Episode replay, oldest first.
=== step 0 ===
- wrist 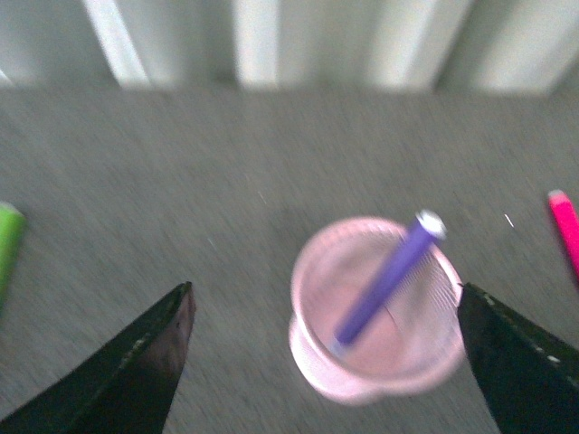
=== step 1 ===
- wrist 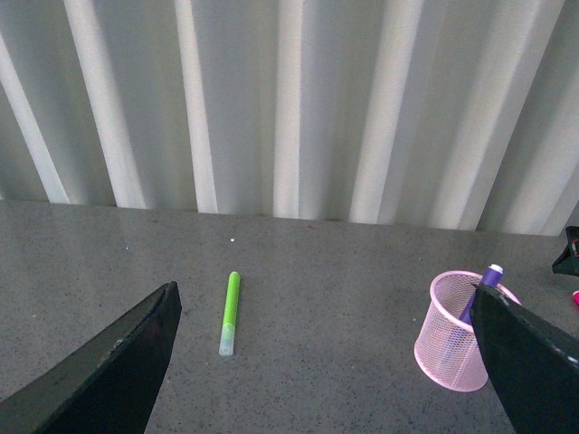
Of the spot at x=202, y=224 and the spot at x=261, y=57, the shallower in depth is the spot at x=261, y=57.
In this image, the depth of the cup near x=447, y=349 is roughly 0.364 m.
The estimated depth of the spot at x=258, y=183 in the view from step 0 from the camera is 0.341 m.
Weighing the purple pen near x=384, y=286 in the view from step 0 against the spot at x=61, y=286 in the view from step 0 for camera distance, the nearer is the purple pen near x=384, y=286 in the view from step 0.
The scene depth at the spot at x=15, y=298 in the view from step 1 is 0.473 m.
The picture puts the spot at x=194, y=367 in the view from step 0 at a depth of 0.248 m.
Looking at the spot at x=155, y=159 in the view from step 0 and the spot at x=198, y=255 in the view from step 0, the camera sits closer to the spot at x=198, y=255 in the view from step 0.
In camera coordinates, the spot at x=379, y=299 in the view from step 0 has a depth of 0.196 m.
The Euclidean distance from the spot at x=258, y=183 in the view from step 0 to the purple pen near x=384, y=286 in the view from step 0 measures 0.181 m.
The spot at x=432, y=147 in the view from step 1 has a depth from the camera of 0.635 m.
